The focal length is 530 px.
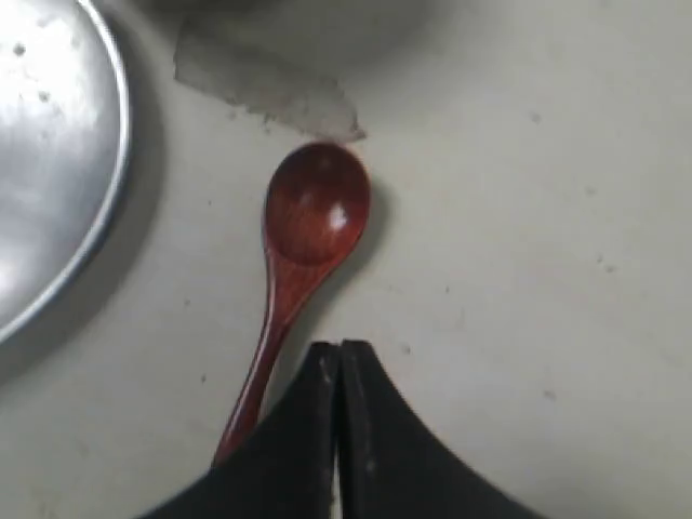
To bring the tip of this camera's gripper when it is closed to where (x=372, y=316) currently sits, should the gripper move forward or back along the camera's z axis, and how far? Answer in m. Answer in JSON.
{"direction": "forward", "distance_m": 0.087}

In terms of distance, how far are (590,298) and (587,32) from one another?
0.410 ft

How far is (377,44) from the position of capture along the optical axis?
239mm

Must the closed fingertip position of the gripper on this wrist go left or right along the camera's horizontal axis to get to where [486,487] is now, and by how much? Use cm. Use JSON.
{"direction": "right", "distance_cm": 1.8}

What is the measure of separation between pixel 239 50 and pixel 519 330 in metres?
0.166

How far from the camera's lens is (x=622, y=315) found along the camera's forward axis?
215mm

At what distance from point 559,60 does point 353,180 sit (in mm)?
119

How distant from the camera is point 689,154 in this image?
0.775ft

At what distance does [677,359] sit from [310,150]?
166mm

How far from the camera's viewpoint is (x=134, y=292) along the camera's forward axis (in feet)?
0.663

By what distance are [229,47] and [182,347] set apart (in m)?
0.128

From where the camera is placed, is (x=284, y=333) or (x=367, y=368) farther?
(x=284, y=333)

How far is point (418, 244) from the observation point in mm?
216

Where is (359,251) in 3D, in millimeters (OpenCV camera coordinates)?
(6, 5, 213)

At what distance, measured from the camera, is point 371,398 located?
90 millimetres

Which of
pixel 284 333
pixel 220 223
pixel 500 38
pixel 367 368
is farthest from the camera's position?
pixel 500 38

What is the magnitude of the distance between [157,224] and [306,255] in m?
0.064

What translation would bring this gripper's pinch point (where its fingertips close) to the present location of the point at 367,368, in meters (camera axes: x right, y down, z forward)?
(0.005, -0.007, -0.019)

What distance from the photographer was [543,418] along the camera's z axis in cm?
20.2

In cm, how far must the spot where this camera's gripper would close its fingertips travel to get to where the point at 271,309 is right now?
6.8

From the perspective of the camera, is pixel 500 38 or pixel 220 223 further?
pixel 500 38

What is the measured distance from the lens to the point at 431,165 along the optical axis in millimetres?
225

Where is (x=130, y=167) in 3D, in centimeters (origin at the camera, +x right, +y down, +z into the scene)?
(-8.6, -2.8, 21.5)

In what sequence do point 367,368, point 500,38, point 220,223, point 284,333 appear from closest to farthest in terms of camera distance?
point 367,368 < point 284,333 < point 220,223 < point 500,38

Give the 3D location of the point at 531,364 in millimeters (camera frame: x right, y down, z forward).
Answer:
(72, 49, 207)

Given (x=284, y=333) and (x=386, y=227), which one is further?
(x=386, y=227)

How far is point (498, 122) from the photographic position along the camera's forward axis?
0.233m
